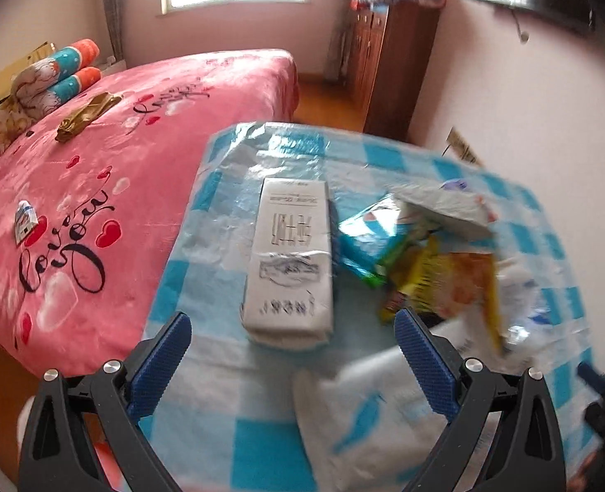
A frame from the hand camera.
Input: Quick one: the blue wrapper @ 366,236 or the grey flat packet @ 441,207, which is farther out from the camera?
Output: The blue wrapper.
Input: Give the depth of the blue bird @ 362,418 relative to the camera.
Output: Approximately 12.0 centimetres.
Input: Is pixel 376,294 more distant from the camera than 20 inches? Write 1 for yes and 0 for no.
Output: 0
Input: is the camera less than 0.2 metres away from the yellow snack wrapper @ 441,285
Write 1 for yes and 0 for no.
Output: 1
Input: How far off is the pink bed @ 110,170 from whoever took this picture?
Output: Approximately 43.3 centimetres.
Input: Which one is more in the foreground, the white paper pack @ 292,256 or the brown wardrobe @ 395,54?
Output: The white paper pack.
